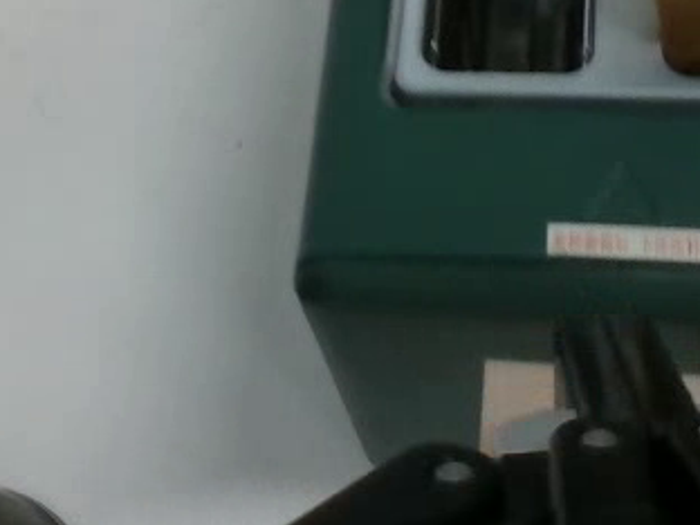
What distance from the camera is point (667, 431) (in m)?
0.154

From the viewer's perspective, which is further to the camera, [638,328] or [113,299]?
[113,299]

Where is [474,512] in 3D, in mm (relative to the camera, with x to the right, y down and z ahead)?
(13, 26, 139)

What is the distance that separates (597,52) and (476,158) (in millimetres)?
34

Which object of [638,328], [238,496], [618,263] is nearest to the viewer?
[638,328]

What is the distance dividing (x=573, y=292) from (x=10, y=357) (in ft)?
0.801

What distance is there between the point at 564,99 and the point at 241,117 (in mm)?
214

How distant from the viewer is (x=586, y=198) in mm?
264

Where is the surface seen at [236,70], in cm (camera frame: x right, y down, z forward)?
(-4.0, -6.8, 47.8)

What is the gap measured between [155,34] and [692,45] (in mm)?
263

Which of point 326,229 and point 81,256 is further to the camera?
point 81,256

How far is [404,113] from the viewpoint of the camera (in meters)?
0.278

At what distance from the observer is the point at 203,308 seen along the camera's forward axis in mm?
446

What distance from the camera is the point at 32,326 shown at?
1.481 ft

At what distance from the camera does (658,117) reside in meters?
0.269

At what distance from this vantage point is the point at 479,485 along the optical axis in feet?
0.466

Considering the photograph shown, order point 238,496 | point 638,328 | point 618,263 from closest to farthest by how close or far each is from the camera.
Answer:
point 638,328 < point 618,263 < point 238,496

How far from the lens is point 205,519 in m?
0.418

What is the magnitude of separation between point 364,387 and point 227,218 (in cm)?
15.2

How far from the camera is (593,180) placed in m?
0.265

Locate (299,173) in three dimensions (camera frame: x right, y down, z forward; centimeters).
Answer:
(-1.7, -3.0, 45.9)

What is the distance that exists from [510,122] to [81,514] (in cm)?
21.8
